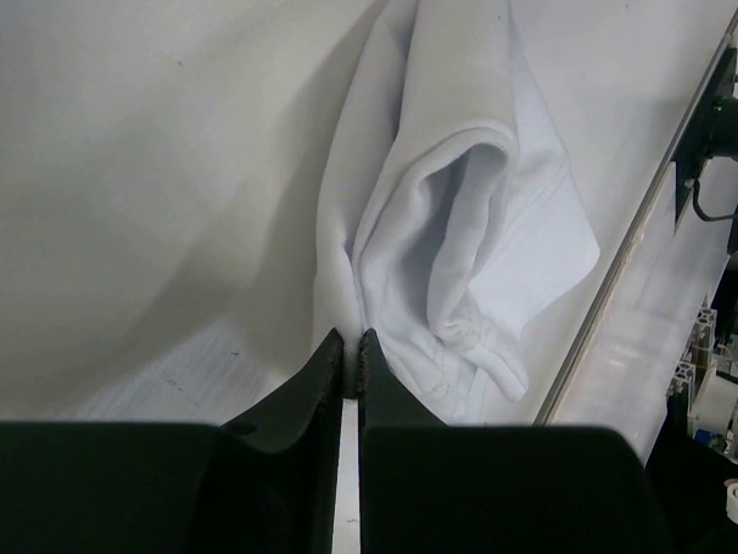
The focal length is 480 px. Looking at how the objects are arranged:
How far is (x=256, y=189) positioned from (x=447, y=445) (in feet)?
0.44

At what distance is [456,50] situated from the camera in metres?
0.14

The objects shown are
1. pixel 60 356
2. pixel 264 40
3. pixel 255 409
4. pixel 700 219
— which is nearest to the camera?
pixel 255 409

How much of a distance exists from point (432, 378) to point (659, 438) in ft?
3.06

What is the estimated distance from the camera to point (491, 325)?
232 mm

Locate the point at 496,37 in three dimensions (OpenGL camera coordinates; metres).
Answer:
(0.039, 0.074, -0.148)

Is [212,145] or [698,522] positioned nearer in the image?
[212,145]

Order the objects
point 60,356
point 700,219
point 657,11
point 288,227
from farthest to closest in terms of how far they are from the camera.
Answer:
point 700,219 > point 657,11 > point 288,227 > point 60,356

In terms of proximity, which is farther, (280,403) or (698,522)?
(698,522)

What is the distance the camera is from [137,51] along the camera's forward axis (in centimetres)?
12.1

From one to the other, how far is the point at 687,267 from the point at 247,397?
0.71 meters

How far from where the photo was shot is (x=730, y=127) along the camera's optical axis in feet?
1.67

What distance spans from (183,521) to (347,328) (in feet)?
0.35

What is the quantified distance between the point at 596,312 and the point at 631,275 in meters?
0.08

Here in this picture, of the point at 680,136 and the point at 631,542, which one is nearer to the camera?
the point at 631,542

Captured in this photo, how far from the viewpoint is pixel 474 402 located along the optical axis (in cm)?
27.7

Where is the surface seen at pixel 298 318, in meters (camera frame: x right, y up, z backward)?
(-0.026, -0.016, -0.181)

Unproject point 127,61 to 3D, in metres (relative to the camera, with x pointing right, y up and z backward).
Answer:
(-0.061, 0.054, -0.120)

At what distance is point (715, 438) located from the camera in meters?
0.92

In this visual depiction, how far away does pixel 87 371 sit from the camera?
0.13 meters

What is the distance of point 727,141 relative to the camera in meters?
0.52

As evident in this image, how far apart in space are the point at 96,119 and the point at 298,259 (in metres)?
0.08

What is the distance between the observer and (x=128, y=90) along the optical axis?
12.2 centimetres
